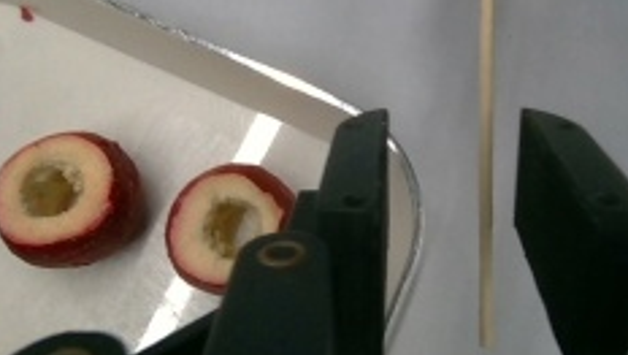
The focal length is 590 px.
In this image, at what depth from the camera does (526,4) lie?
0.529 ft

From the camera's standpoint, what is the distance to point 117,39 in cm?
15.9

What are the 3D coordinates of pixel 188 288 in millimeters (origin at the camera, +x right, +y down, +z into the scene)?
(-31, 27, 154)

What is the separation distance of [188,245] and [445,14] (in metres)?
0.093

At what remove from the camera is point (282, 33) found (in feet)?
0.538

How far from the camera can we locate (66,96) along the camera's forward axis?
16.2cm

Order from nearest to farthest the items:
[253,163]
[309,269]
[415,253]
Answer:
[309,269]
[415,253]
[253,163]

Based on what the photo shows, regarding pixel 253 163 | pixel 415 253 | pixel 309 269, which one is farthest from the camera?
pixel 253 163

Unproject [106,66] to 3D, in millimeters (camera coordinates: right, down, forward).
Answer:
(-54, -30, 162)

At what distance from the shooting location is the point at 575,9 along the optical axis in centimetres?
16.0

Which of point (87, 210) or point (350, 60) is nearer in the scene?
point (87, 210)

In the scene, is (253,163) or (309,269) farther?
(253,163)

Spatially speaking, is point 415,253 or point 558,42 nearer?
point 415,253

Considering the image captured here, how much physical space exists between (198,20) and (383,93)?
2.16 inches

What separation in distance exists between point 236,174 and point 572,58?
0.100m

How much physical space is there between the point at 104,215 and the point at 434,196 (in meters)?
0.080

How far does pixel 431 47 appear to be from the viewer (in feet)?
0.529

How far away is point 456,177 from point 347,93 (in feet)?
0.123

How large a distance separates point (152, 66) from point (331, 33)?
4.9 cm

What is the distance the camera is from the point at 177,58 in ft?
0.505

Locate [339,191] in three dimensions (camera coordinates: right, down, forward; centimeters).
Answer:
(0.4, 0.2, 7.8)

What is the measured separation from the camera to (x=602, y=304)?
6.8 centimetres

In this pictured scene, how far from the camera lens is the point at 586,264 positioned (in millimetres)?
68
